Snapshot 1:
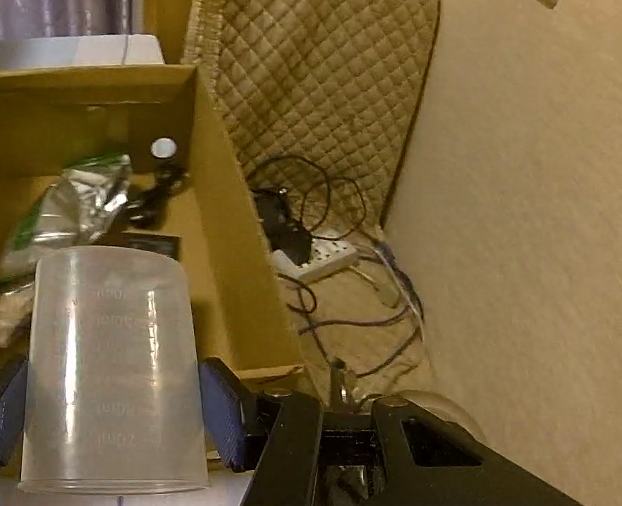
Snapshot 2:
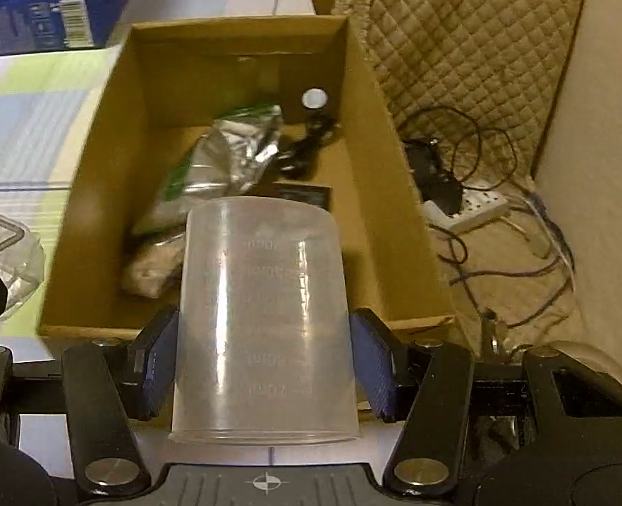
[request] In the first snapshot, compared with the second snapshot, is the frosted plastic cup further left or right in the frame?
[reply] Left
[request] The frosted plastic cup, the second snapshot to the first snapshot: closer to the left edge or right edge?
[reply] Left edge
